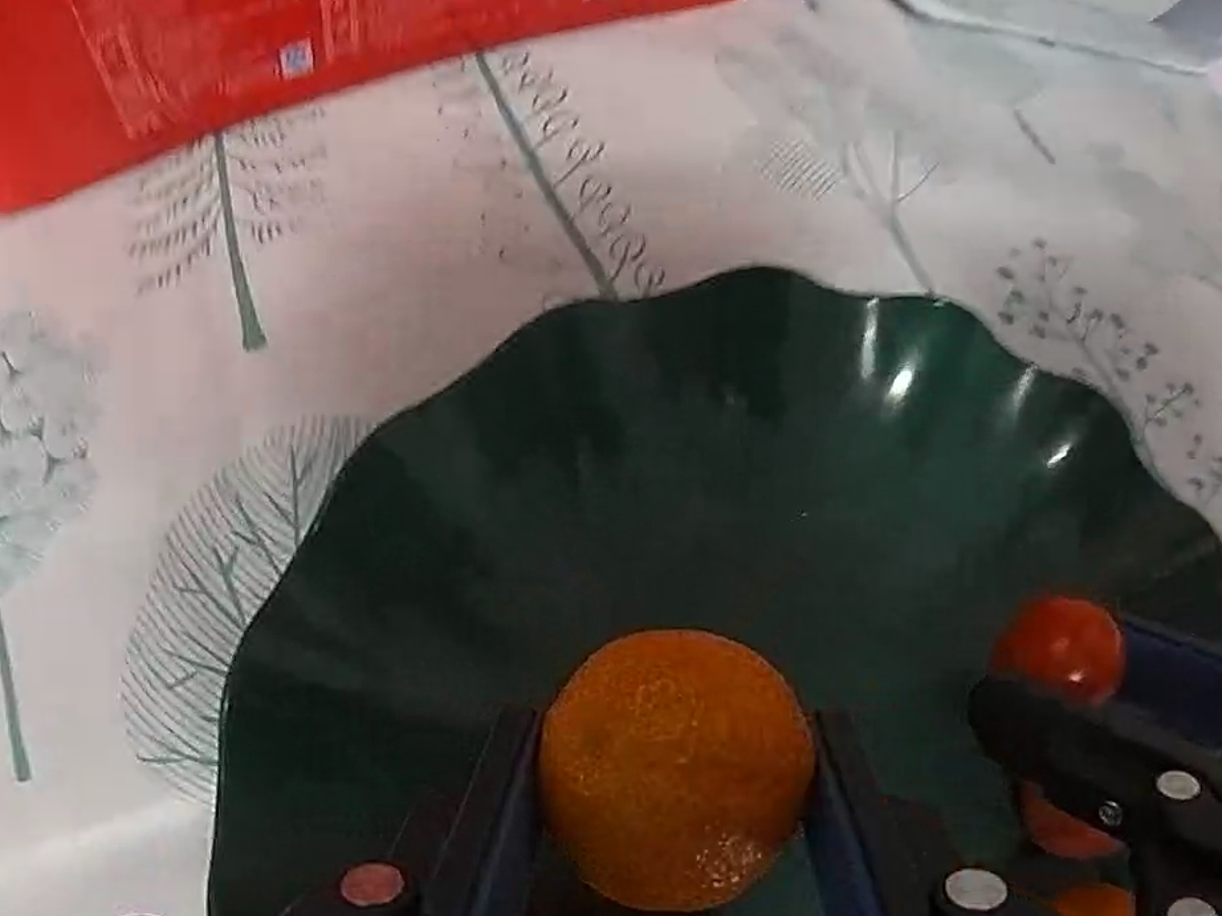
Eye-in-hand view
Query: Measure the width of the tangerine seen at 676,768 from the image.
Result: Around 3.7 cm.
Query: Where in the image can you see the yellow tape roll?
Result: I can't tell, because I don't see any yellow tape roll.
Query: Where in the image do you see the scalloped bowl, and how far from the camera (in centimeters)?
Result: 799,452, 17.6 cm
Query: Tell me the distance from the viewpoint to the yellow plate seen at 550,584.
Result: I can't tell, because I don't see any yellow plate.
Query: Find the tree-print tabletop and give the pixel.
Result: 44,479
